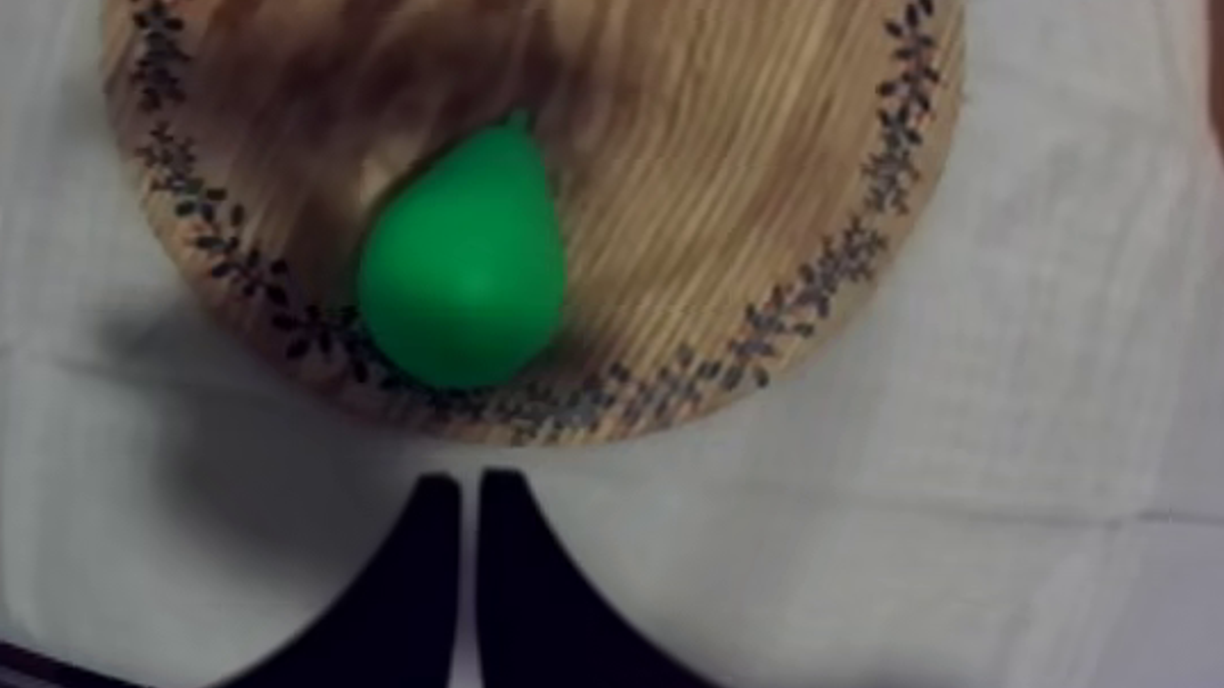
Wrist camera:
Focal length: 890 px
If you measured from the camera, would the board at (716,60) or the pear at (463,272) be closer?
pear

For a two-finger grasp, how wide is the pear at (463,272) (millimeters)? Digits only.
62

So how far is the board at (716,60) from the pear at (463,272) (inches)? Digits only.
4.7

